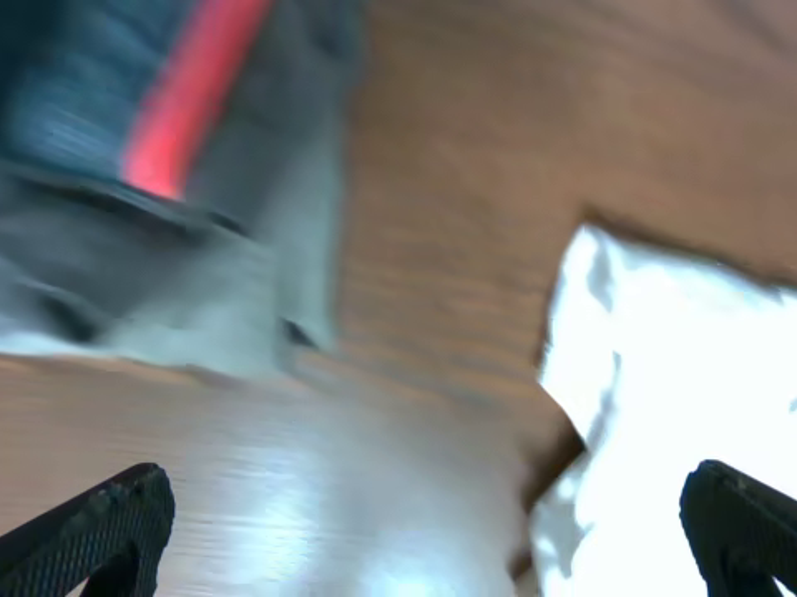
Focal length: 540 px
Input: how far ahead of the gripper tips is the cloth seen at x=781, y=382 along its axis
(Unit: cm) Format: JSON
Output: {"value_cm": 19.8}
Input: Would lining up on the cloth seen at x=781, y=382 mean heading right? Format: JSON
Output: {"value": true}
